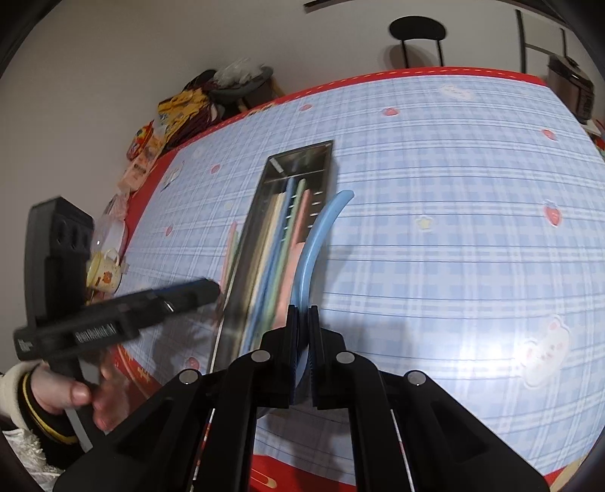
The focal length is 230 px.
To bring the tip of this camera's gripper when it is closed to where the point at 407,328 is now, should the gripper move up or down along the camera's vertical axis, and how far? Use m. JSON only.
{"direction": "down", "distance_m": 0.028}

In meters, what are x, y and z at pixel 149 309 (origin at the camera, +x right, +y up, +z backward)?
(-0.092, -0.035, -0.116)

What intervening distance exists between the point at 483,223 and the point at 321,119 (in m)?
0.312

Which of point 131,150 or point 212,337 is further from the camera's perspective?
point 131,150

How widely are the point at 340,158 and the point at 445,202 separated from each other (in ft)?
0.499

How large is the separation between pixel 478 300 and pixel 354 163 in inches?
8.49

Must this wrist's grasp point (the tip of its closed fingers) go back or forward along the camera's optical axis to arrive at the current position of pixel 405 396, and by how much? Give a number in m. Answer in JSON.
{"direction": "back", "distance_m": 0.069}

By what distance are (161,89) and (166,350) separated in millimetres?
1256

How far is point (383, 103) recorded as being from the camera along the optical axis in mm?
313

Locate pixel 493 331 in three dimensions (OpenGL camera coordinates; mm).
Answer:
(158, -65, -134)

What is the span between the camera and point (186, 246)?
36.9 centimetres

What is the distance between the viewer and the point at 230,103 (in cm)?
91.3

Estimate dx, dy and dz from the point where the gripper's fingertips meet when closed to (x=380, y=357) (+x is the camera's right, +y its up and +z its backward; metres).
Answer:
(0.065, -0.052, -0.043)

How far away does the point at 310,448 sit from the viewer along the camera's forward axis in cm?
15.5

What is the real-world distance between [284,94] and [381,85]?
93.4 centimetres

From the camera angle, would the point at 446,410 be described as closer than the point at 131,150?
Yes

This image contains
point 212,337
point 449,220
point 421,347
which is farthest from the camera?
point 212,337

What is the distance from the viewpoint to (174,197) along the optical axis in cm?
49.2

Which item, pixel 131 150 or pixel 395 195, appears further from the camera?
pixel 131 150

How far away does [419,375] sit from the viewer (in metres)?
0.066

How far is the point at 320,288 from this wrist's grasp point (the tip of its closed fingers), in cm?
9.8

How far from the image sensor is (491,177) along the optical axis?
0.603 ft

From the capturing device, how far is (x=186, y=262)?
350 mm

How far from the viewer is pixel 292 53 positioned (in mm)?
871

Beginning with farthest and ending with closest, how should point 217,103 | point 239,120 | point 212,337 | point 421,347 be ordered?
point 217,103, point 239,120, point 212,337, point 421,347

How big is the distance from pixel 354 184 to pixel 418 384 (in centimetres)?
23.8

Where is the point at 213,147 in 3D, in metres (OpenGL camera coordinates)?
(-0.223, 0.264, -0.517)
